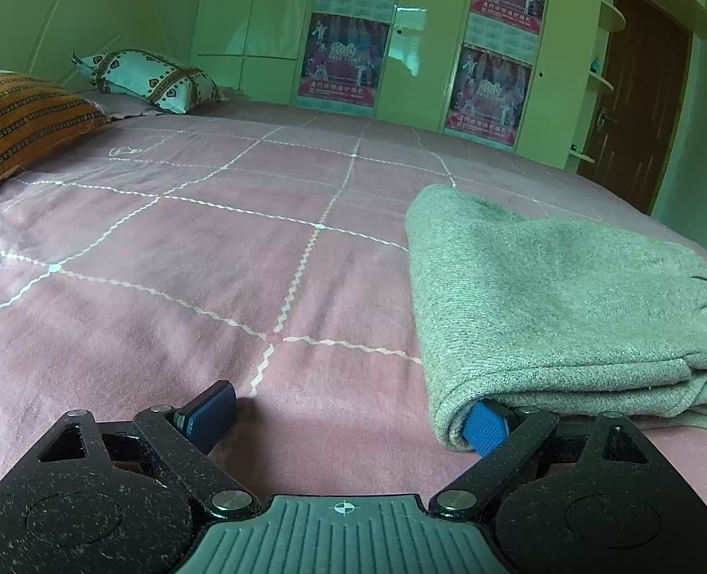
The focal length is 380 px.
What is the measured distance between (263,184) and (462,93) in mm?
1741

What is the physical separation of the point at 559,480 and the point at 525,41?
2.194m

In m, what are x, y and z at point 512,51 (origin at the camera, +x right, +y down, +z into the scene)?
(0.830, -1.235, 1.607)

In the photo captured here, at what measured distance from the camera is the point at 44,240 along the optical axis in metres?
0.219

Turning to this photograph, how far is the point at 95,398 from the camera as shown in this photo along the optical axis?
4.58 inches

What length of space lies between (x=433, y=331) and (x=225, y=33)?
2.071m

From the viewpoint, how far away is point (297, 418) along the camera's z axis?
0.135 meters

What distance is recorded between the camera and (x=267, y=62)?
168.5cm

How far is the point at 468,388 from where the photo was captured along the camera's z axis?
122 mm

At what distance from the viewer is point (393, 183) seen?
0.486 meters

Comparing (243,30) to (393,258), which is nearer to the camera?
(393,258)

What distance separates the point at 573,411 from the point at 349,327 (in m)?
0.118

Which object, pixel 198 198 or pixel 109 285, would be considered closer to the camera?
pixel 109 285

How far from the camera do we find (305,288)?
0.743ft

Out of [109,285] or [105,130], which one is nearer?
[109,285]

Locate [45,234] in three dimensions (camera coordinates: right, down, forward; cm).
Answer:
(-23.8, -4.3, 22.6)

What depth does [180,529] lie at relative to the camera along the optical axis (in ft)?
0.161
